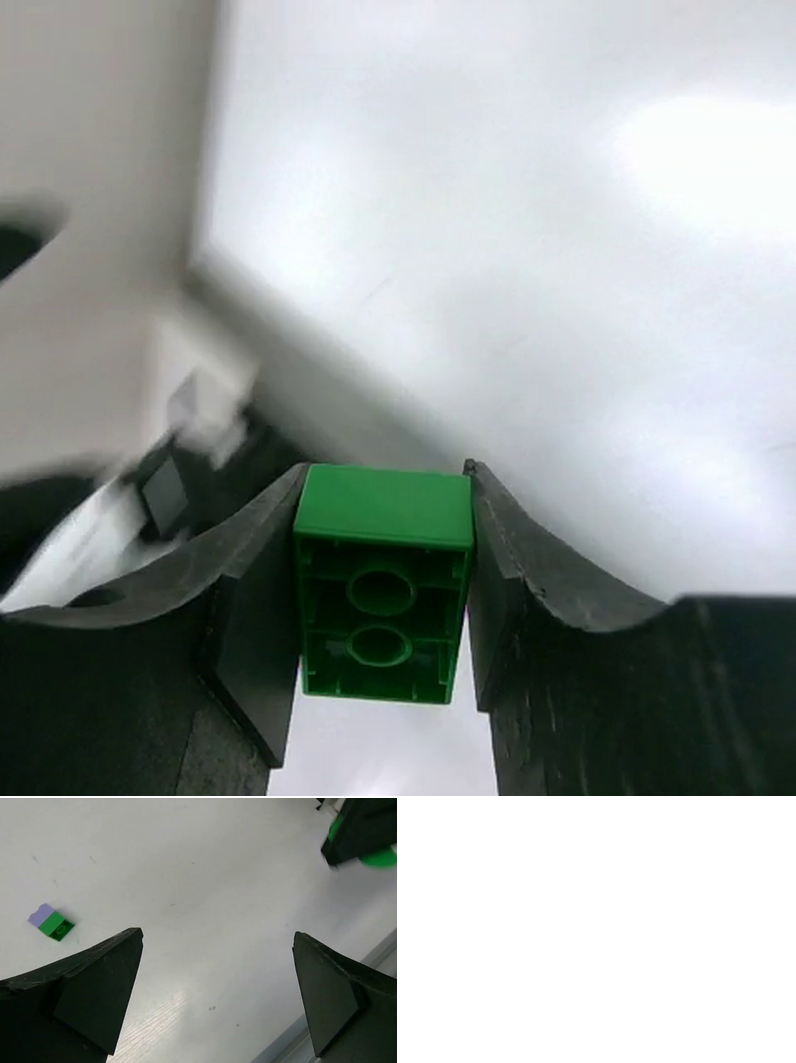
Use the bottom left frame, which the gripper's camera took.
Please work out how wide the lavender-on-green lego at (51,923) is. (Unit: centimetres) Digits only.
Answer:
3.2
